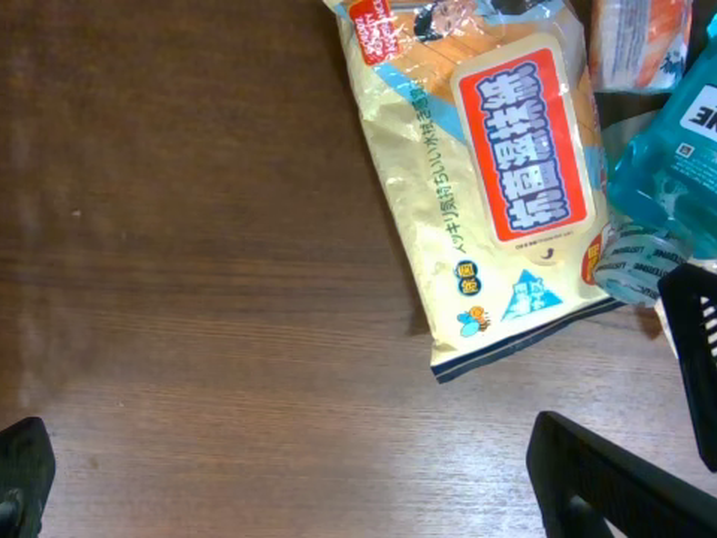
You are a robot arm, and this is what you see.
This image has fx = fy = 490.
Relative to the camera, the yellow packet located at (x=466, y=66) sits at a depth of 0.23 m.
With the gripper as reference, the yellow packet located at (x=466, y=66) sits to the right.
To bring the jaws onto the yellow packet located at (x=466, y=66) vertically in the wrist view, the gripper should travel 0.06 m up.
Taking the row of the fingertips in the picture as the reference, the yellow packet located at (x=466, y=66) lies above it.
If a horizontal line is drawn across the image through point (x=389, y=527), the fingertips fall above it.
